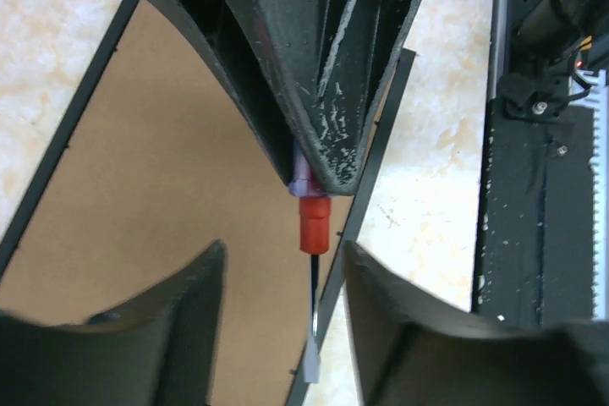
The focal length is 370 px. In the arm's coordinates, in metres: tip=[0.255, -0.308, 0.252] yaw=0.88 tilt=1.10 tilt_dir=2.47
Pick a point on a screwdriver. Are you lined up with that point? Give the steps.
Screwdriver: pixel (304, 188)
Spot straight below the gripper: (292, 272)
Error right in the image ≈ 0.008 m
Error up in the image ≈ 0.020 m
Image right, in the arm's axes = (cos(yaw), sin(yaw)) = (cos(0.88), sin(0.88)) = (0.637, 0.771)
Image up, in the arm's axes = (-sin(yaw), cos(yaw)) = (-0.771, 0.637)
Move = error right · image right + error up · image up = 0.008 · (0.637, 0.771) + 0.020 · (-0.771, 0.637) = (-0.010, 0.019) m
Goal = tip + move = (0.255, -0.308) + (-0.010, 0.019) = (0.245, -0.289) m
Length of the move = √((-0.010)² + 0.019²) = 0.021 m
Lined up (within 0.02 m)? 0.021 ≥ 0.02, so no
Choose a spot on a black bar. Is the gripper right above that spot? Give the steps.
Black bar: pixel (106, 48)
Spot straight below the gripper: (292, 272)
Error right in the image ≈ -0.213 m
Error up in the image ≈ 0.250 m
Image right, in the arm's axes = (cos(yaw), sin(yaw)) = (cos(0.88), sin(0.88)) = (0.637, 0.771)
Image up, in the arm's axes = (-sin(yaw), cos(yaw)) = (-0.771, 0.637)
Move = error right · image right + error up · image up = -0.213 · (0.637, 0.771) + 0.250 · (-0.771, 0.637) = (-0.328, -0.005) m
Goal = tip + move = (0.255, -0.308) + (-0.328, -0.005) = (-0.073, -0.313) m
Length of the move = √((-0.328)² + (-0.005)²) = 0.328 m
Lined up (within 0.02 m)? 0.328 ≥ 0.02, so no
